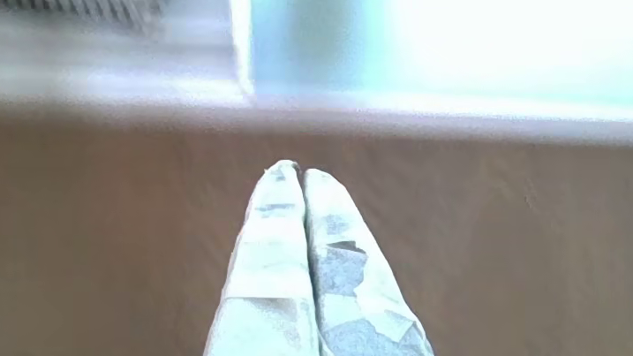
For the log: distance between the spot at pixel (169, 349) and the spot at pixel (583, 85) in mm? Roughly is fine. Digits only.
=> 652
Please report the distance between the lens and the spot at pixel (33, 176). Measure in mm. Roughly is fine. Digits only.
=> 821
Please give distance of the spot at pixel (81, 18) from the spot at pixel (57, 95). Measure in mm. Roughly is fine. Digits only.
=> 133
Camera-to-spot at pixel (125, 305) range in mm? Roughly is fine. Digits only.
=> 780
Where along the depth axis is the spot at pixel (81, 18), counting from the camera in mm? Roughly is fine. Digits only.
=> 716
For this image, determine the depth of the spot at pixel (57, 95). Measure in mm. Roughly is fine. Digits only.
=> 787
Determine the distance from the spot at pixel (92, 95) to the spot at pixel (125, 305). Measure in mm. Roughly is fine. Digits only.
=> 307
